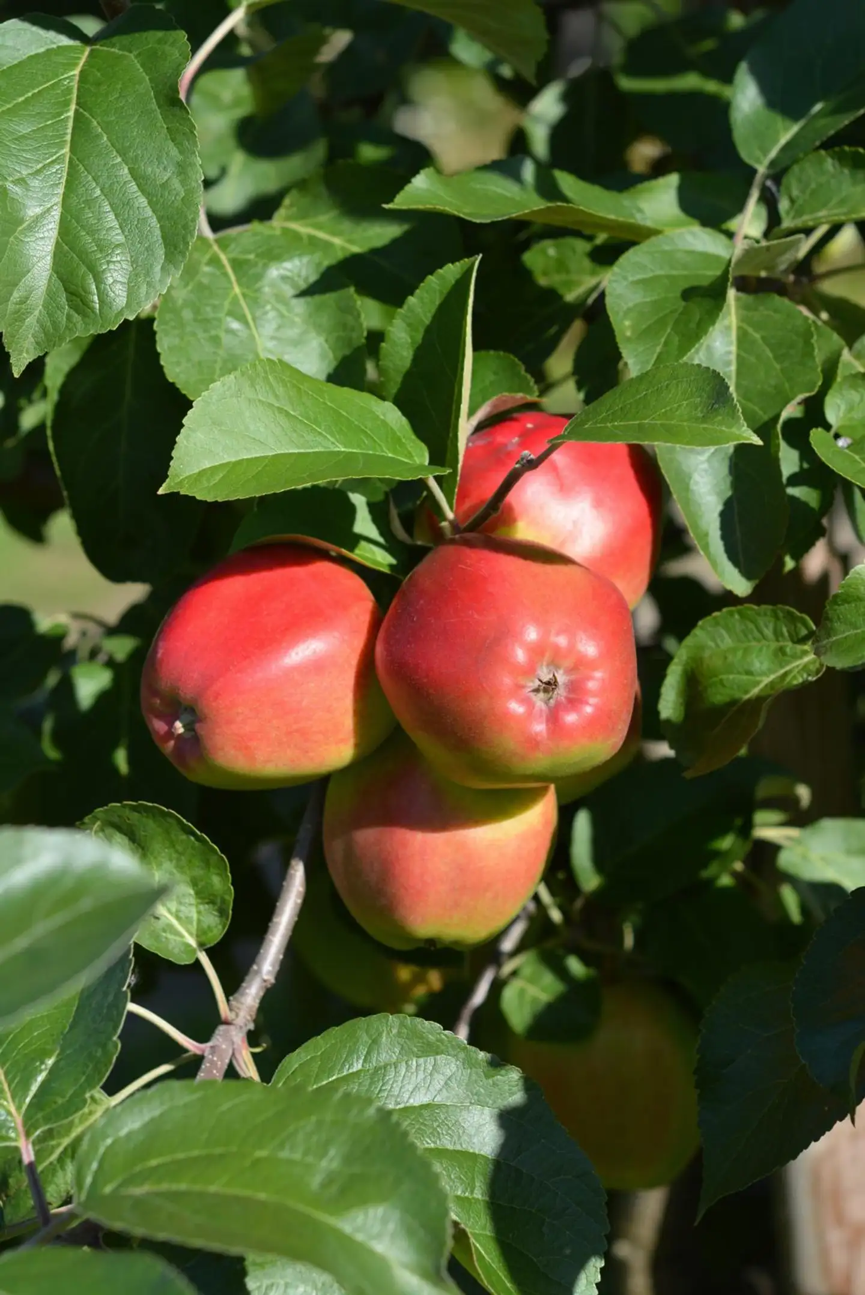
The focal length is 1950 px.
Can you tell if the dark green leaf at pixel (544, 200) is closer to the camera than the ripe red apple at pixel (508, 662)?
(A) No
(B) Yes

(A)

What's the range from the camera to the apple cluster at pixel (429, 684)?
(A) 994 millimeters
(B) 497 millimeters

(B)

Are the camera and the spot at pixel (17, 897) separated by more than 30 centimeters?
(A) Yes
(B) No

(A)

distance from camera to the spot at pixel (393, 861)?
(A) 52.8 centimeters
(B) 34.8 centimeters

(A)

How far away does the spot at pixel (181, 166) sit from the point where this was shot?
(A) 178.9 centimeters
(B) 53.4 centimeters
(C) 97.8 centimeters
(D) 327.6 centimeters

(B)

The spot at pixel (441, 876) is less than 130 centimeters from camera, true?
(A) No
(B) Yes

(B)

